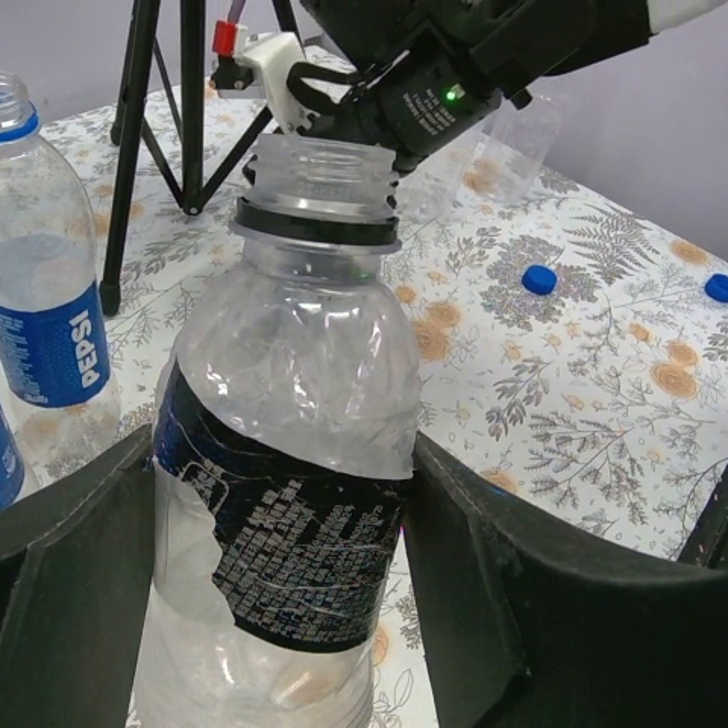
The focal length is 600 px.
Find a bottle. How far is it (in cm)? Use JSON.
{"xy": [285, 428], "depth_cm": 9.9}
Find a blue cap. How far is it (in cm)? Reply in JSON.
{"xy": [537, 279], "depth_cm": 55.5}
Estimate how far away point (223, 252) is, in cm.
53.8
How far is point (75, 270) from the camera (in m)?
0.278
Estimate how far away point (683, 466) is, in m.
0.446
